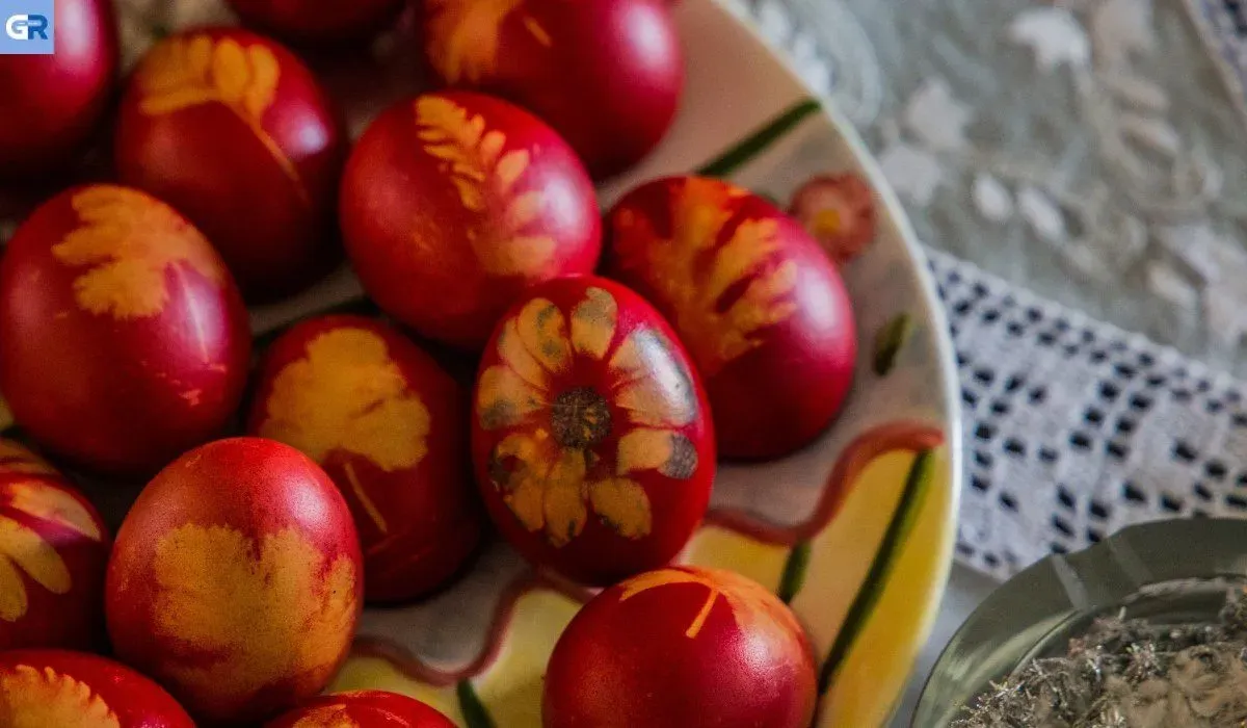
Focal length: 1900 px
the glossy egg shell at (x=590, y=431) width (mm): 43
